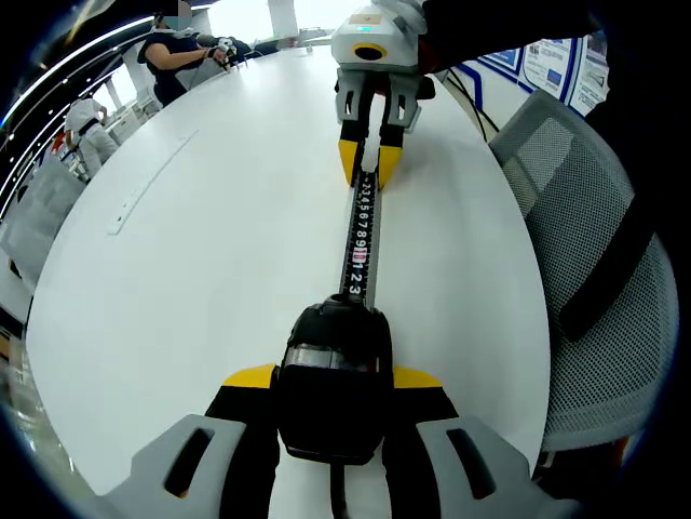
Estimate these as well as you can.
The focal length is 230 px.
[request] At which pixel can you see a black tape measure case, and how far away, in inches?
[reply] x=335, y=340, 3.1 inches
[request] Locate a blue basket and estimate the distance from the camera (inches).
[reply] I can't tell, because I don't see any blue basket.
